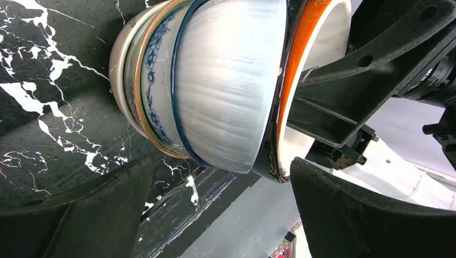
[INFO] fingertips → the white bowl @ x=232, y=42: 7.2 centimeters
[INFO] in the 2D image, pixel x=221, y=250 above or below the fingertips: below
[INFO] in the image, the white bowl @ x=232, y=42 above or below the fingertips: above
